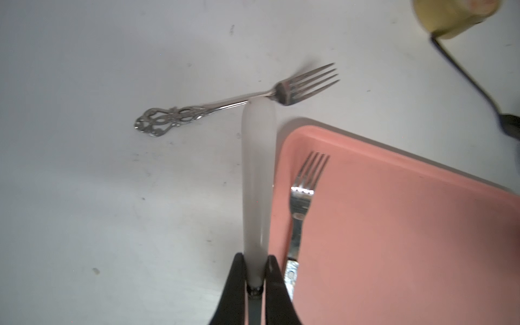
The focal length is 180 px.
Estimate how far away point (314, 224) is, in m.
0.19
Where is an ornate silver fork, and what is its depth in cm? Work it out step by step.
Pixel: (225, 105)
Opposite edges: (135, 129), (334, 77)
Span in pixels = √((334 − 135)² + (129 − 77)²) = 206 px
Real span ≈ 22.1 cm
Distance from the camera = focal length × real span ÷ span in pixels = 180 × 22.1 ÷ 206 = 19.3 cm
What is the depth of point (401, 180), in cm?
22.2
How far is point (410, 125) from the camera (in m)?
0.24
